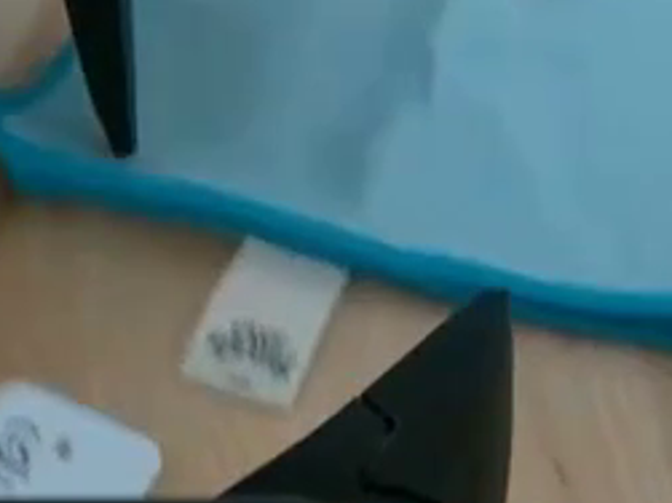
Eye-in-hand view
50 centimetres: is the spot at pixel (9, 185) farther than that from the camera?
nope
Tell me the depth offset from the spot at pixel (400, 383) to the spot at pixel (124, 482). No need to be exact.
10 centimetres
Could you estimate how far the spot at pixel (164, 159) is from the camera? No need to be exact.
22 centimetres
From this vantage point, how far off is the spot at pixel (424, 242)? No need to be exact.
21 centimetres
